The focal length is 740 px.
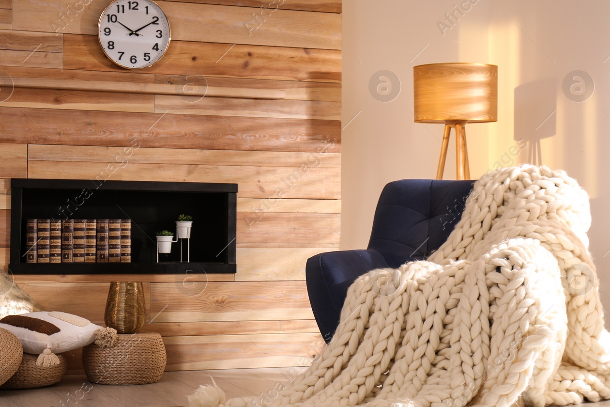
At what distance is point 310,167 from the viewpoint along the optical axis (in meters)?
3.69

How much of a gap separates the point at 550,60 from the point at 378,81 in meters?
0.92

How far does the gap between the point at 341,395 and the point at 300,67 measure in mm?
2026

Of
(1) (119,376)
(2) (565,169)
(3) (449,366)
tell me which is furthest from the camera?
(2) (565,169)

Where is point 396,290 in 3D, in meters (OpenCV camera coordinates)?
(0.27, 0.26, 2.21)

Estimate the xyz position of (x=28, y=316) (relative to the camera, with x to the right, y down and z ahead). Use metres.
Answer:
(-1.13, 0.46, 2.99)

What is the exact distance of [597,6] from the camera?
3.44 meters

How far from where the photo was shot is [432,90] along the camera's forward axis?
11.4 feet

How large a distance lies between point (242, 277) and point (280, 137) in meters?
0.72

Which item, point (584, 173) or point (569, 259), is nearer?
point (569, 259)

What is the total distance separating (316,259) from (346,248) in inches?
61.1

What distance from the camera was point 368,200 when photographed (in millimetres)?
4139

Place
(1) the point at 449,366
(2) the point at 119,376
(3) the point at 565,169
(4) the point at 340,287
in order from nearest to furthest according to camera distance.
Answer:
(1) the point at 449,366 → (4) the point at 340,287 → (2) the point at 119,376 → (3) the point at 565,169

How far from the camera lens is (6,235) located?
129 inches

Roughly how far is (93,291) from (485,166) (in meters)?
2.37

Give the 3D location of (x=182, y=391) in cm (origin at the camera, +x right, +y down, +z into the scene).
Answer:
(-49, 74, 293)

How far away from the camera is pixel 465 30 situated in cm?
434

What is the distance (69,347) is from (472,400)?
1.72m

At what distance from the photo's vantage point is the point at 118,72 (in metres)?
3.43

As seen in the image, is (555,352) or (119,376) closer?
(555,352)

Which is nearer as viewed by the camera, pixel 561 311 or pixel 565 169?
pixel 561 311

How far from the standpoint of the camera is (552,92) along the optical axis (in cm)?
378

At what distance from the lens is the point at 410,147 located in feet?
13.8
